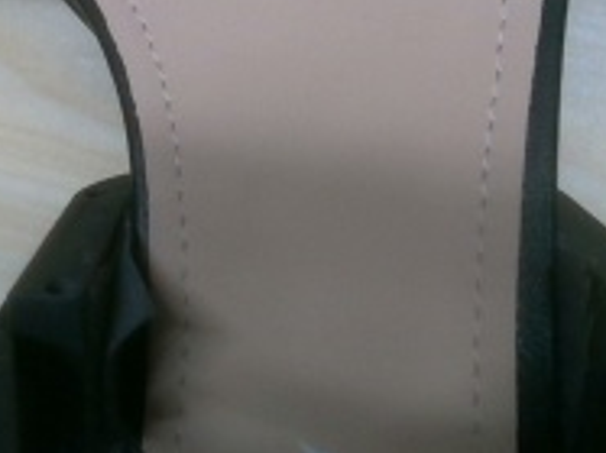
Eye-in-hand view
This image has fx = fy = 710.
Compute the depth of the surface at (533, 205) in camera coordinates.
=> around 7.7 cm
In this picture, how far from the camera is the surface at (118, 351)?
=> around 7.5 cm
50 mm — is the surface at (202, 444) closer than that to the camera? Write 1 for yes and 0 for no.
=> 0
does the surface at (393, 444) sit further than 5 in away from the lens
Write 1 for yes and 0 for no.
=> 0
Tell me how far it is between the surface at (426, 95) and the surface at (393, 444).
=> around 3.8 cm
